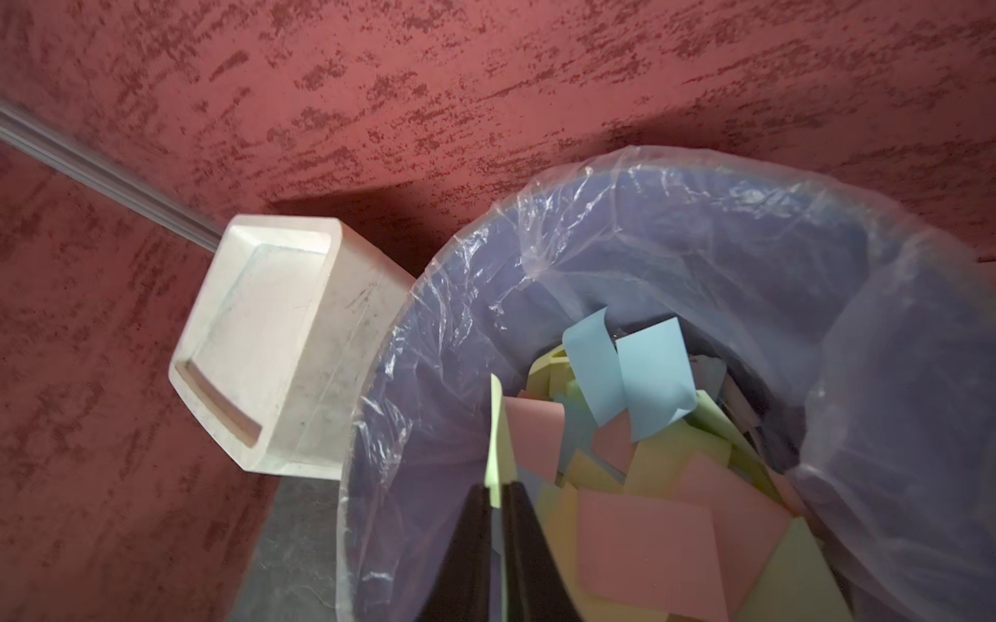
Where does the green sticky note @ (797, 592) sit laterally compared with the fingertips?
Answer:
That's 14.6 centimeters right.
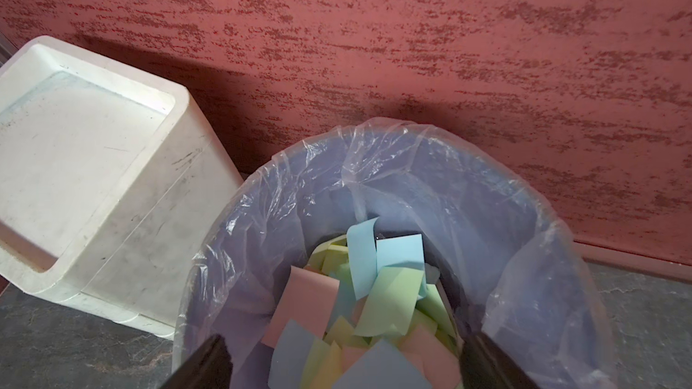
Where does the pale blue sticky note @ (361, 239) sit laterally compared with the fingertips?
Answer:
That's 1.8 centimeters right.
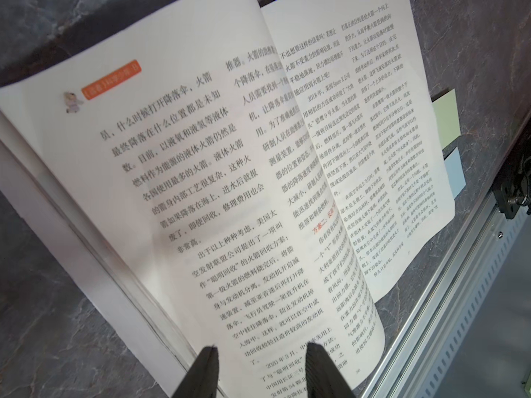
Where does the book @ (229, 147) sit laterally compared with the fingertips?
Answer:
That's 1.8 centimeters left.
